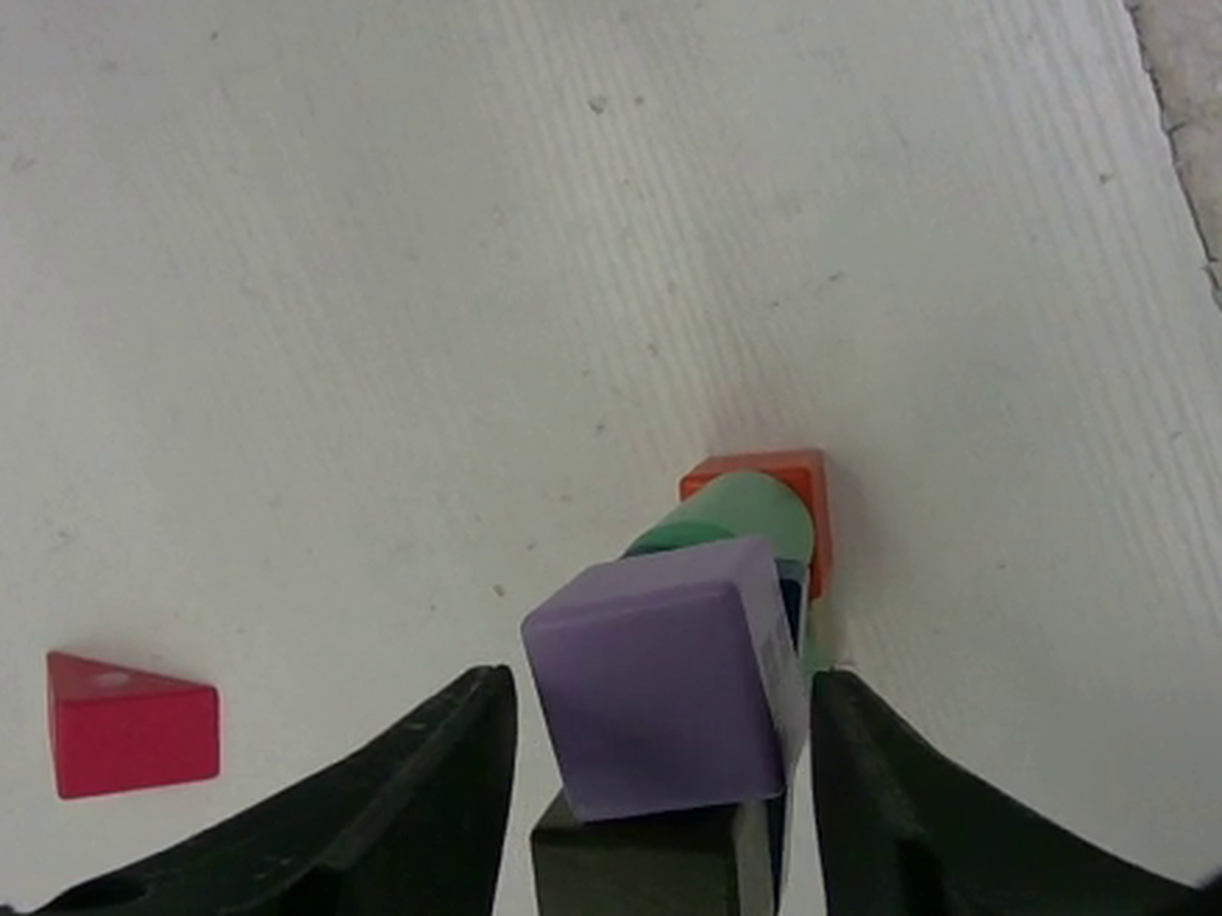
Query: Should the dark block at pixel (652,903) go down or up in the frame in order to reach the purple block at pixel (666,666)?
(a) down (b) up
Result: b
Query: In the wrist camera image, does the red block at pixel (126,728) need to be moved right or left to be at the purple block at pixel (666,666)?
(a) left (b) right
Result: b
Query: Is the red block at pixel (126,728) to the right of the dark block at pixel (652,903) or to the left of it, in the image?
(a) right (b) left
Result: b
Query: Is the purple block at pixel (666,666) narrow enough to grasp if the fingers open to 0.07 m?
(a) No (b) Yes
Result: b
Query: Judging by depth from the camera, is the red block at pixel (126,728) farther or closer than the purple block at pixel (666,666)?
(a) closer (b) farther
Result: b
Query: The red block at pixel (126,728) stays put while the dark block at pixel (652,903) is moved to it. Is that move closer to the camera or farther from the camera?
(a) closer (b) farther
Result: b
